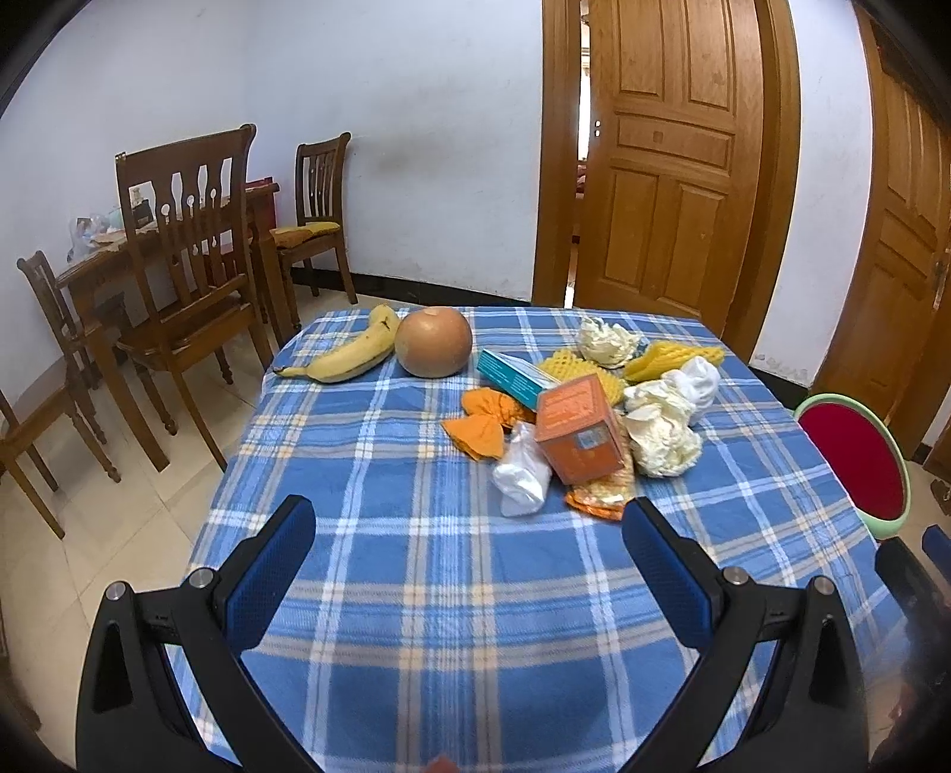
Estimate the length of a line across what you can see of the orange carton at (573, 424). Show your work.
True size: about 6.5 cm
Opposite edges: (558, 384), (594, 477)
Size in the image = sqrt((594 - 558)^2 + (477 - 384)^2) = 100 px
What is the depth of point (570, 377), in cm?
33.2
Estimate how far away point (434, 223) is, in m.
1.547
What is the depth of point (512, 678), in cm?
14.2
